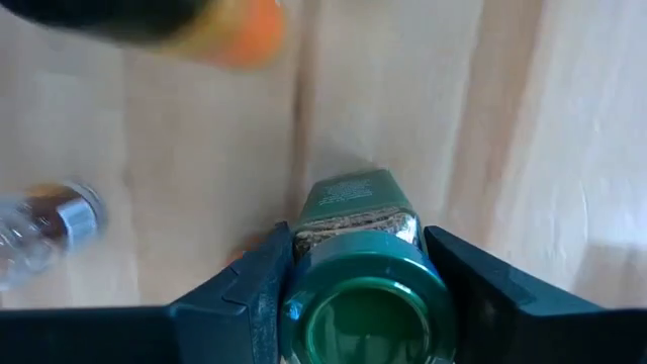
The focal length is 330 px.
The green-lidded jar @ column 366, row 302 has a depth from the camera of seventy-seven millimetres.
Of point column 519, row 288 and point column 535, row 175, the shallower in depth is point column 519, row 288.
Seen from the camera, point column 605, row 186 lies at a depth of one hundred seventy-nine millimetres.
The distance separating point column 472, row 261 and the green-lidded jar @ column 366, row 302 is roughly twenty-seven millimetres.
